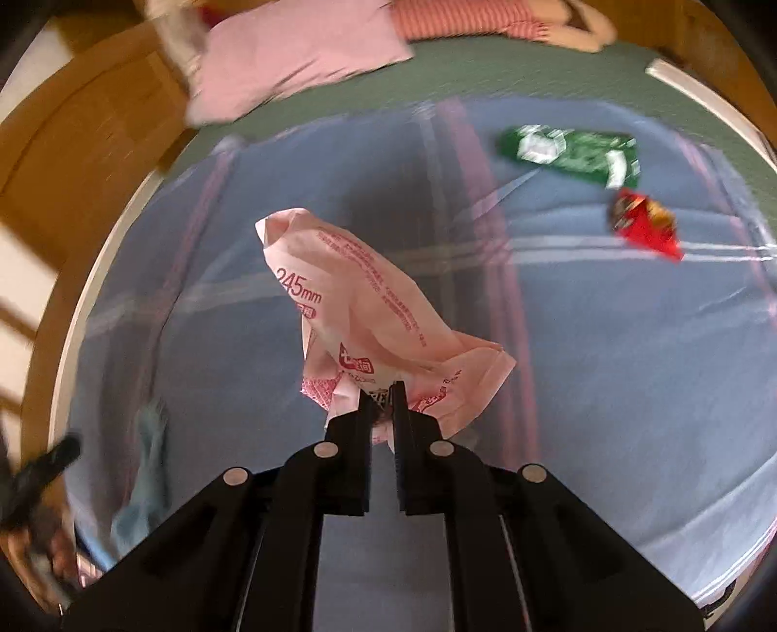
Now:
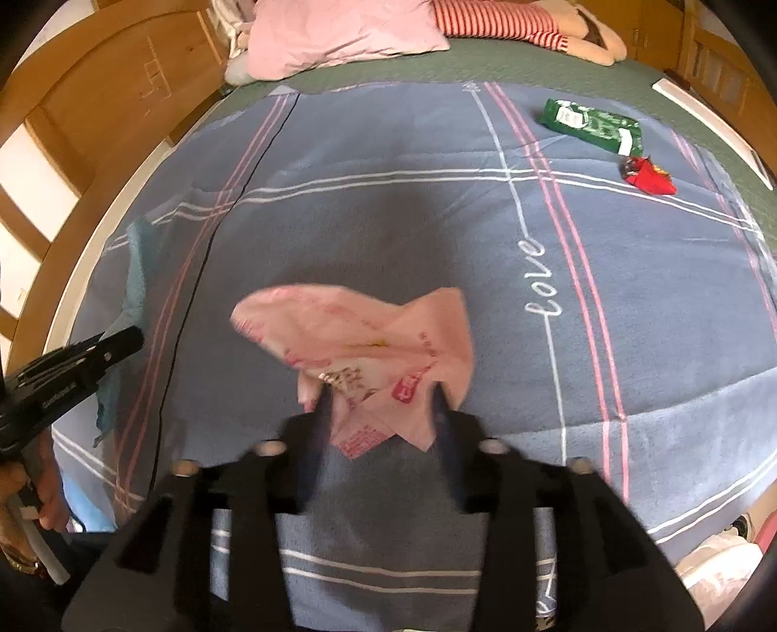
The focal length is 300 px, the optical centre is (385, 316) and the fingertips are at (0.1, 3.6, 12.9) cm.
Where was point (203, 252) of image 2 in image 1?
[152, 360]
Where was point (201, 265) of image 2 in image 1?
[152, 373]
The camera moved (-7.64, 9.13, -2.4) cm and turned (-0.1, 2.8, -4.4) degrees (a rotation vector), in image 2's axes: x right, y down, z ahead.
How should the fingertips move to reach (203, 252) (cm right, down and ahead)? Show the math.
Match in image 1: (152, 360)
Lens distortion: too large to triangulate
Depth by eye ≈ 25.5 cm
Right of the camera ≈ -18.2 cm
Down from the camera ≈ -6.4 cm
Offset = (right, down, depth) − fingertips = (-18.2, -6.4, 25.5) − (0.1, 3.6, 12.9) = (-18.3, -10.0, 12.6) cm
Is that point where the fingertips would close? no
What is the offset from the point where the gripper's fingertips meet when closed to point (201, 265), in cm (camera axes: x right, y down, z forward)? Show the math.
Match in image 1: (152, 373)
Lens distortion: too large to triangulate
Depth by eye ≈ 24.7 cm
Right of the camera ≈ -17.8 cm
Down from the camera ≈ -4.9 cm
Offset = (right, down, depth) − fingertips = (-17.8, -4.9, 24.7) − (0.1, 3.6, 12.9) = (-17.9, -8.5, 11.8) cm
Is that point where the fingertips would close? no
